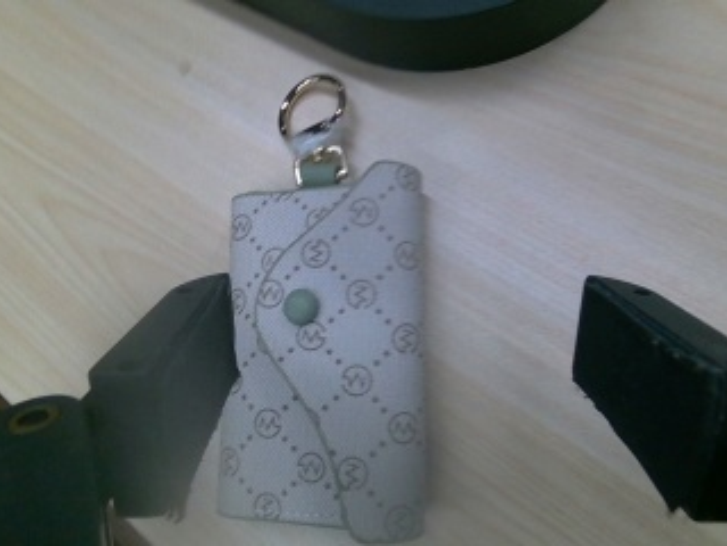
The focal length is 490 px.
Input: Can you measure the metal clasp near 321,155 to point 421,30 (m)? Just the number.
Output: 0.05
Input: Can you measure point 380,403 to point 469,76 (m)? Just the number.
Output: 0.12
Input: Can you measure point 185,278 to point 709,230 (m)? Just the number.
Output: 0.18
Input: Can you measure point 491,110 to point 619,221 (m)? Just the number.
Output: 0.06
